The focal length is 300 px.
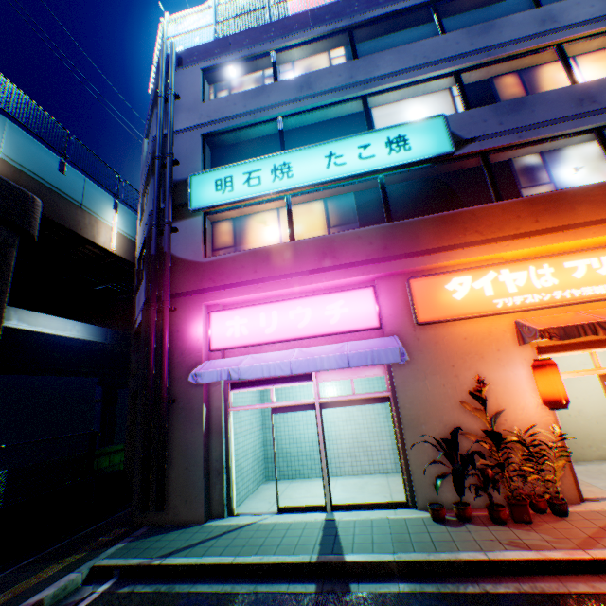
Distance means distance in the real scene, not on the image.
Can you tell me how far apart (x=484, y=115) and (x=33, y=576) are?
47.3 feet

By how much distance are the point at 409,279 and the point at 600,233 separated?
4.35 metres

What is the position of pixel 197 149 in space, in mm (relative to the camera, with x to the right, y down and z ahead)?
(-3533, -5150, 10141)

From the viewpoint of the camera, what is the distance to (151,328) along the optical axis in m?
8.27

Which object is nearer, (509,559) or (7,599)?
(509,559)

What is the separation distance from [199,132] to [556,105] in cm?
1051

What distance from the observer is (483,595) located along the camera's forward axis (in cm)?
411

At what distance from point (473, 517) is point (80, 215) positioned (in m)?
15.3

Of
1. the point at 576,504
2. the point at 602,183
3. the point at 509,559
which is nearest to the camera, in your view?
the point at 509,559

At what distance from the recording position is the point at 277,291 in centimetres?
829

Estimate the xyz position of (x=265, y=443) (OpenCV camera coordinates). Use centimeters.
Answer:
(-129, 486, 1047)

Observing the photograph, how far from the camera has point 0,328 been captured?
7938 millimetres

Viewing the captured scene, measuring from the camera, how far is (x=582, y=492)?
651 centimetres

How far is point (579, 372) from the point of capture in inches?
264

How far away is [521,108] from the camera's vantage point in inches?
323

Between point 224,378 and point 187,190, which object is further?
point 187,190

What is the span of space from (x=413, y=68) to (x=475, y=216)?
530cm

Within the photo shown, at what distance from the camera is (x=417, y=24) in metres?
10.4

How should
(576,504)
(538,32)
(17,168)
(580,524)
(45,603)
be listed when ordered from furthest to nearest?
(17,168), (538,32), (576,504), (580,524), (45,603)

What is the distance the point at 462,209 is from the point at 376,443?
743 cm

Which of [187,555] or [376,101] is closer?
[187,555]

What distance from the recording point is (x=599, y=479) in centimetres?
714

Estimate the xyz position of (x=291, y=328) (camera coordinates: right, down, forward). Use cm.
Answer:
(-31, 66, 795)
